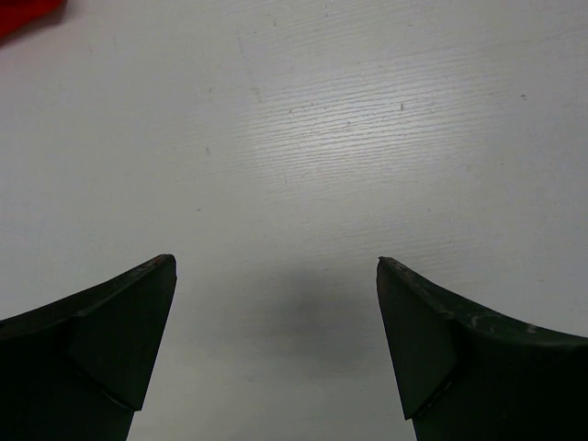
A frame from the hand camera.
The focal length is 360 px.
<question>Robot, how far are your fingertips from the red cloth at (23, 16)? Report lengths in mm.</question>
<answer>346</answer>
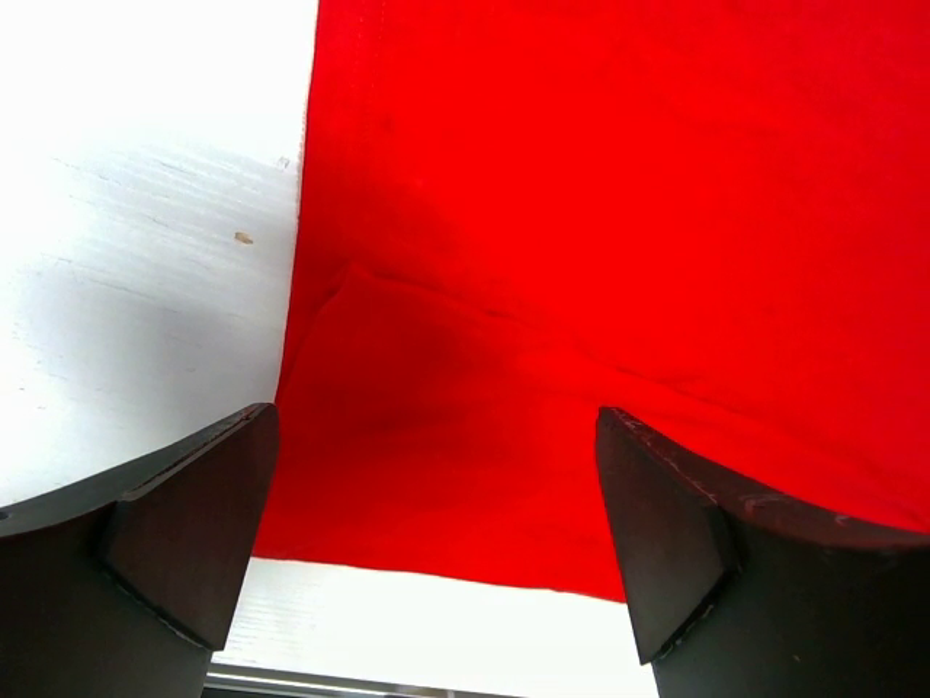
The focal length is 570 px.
<question>Robot, how far are your fingertips from the red cloth at (650, 207)? Report lengths in mm.</question>
<answer>129</answer>
